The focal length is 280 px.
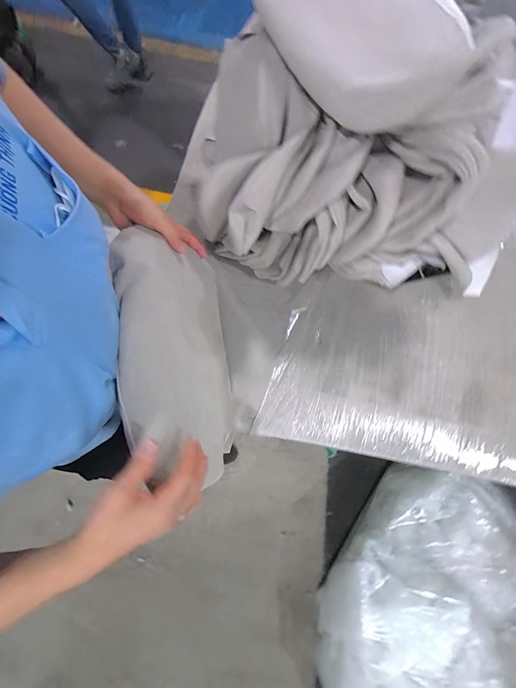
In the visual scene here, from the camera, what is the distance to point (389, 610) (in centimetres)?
82.9

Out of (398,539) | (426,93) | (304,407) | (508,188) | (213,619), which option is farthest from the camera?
(213,619)

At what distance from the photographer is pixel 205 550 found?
116.1 cm

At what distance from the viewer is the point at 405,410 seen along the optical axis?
1.937 ft

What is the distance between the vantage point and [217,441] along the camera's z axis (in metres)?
0.523

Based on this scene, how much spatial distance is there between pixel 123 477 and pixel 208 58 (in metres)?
2.638

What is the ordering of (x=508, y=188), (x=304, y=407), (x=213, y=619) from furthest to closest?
(x=213, y=619), (x=304, y=407), (x=508, y=188)

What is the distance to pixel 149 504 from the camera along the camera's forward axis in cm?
31.7

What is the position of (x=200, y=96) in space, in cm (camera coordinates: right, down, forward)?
(-38.5, -166.0, 186.1)

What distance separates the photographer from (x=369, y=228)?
40.0 cm

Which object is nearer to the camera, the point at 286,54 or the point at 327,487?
the point at 286,54

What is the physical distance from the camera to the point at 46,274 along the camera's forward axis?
22.4 cm

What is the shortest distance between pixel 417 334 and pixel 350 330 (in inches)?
5.92

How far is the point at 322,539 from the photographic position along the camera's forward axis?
3.779 ft

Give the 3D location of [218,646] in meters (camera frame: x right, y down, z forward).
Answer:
(-0.148, 1.130, 1.039)

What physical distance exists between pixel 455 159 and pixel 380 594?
1133 millimetres

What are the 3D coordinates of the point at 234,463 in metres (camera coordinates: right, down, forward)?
(-0.106, 0.534, 1.245)

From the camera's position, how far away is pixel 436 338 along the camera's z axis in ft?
2.050

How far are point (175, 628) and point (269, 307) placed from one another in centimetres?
135.0

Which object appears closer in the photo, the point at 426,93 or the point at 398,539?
the point at 426,93

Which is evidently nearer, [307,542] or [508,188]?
[508,188]

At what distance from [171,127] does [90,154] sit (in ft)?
6.304

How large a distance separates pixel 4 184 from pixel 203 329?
350 mm
